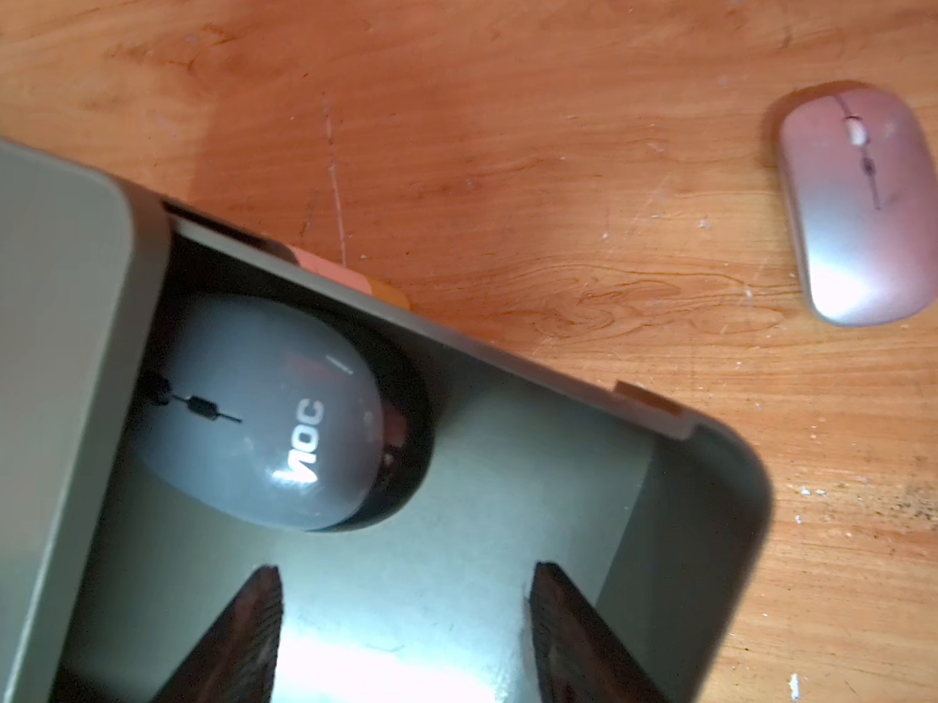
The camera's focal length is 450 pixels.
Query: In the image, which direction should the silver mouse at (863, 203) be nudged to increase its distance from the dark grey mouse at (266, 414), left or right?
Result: right
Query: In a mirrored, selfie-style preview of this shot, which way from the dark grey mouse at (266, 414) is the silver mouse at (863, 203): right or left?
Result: left
